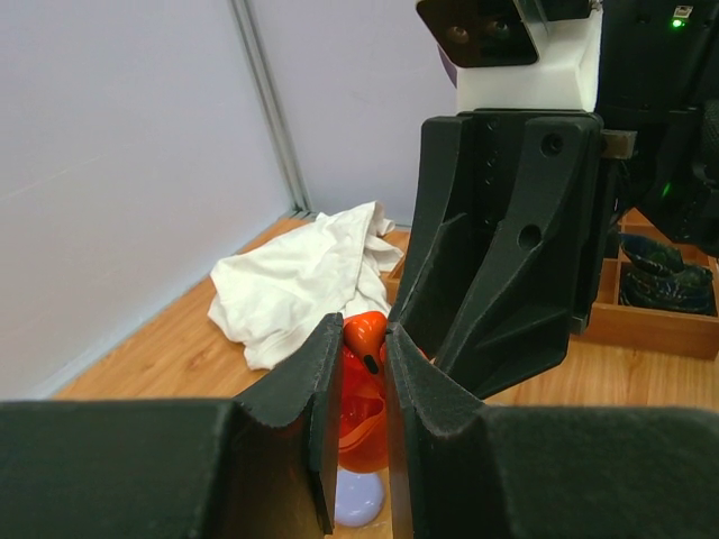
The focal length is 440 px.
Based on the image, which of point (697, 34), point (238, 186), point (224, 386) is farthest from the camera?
point (238, 186)

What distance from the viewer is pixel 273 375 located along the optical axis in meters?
0.092

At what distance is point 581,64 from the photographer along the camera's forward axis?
16.2 centimetres

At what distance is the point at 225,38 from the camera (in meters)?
0.746

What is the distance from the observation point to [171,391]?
533 mm

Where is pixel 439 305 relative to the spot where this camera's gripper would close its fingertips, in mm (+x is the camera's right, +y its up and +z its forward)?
(33, 4, 41)

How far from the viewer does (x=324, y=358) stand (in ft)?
0.337

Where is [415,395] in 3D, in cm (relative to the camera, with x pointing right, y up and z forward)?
(0.9, -2.3, 8.2)

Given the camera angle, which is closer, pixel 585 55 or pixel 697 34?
pixel 585 55

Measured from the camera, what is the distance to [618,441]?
1.26 inches

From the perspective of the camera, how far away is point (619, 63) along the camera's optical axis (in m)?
0.200

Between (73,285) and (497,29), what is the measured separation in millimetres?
641

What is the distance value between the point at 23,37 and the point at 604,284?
0.723 meters

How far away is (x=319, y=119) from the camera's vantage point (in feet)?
2.684

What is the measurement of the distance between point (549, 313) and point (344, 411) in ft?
0.297

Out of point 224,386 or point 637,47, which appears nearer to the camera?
point 637,47

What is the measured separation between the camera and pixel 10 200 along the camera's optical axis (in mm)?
524

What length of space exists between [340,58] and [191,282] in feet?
1.496

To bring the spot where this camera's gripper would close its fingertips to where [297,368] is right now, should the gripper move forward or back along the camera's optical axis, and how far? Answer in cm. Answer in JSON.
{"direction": "back", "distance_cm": 5.3}

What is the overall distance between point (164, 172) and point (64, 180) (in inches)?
5.80

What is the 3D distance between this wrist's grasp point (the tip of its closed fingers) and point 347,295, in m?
0.444

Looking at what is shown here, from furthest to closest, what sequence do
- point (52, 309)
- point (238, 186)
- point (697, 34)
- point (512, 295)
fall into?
point (238, 186)
point (52, 309)
point (697, 34)
point (512, 295)

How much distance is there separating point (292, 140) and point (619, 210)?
0.756 m

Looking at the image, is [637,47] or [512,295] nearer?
[512,295]

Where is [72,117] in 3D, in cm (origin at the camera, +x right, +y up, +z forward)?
(-38.5, 20.5, 56.7)

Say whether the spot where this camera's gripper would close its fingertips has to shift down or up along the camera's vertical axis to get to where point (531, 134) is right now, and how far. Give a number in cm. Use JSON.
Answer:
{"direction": "up", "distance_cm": 6.8}

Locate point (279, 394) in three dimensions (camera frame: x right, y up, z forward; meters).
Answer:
(-0.016, -0.022, 0.081)
